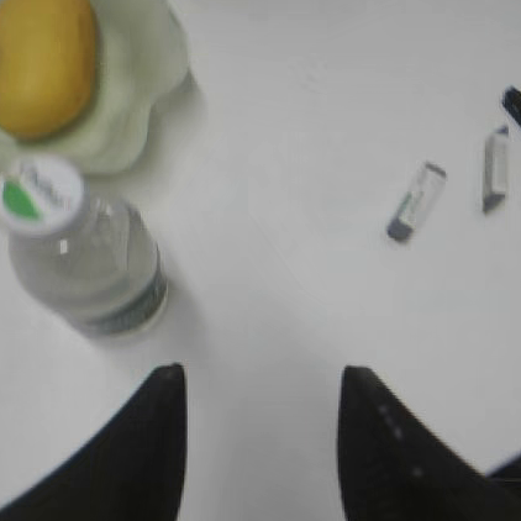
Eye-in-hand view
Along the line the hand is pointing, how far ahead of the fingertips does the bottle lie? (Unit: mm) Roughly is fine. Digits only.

128

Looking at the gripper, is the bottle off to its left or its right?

left

